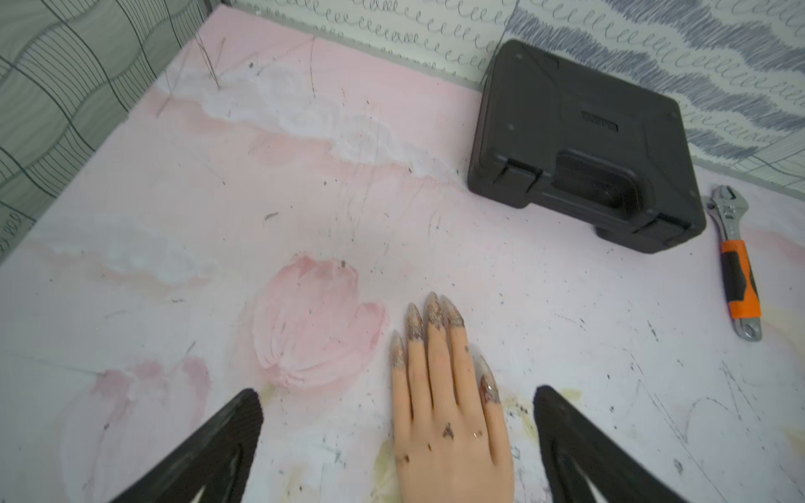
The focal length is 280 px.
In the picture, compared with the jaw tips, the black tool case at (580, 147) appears higher.
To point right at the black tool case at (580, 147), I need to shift 18.4cm right and 4.2cm up.
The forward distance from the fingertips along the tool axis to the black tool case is 23.1cm.
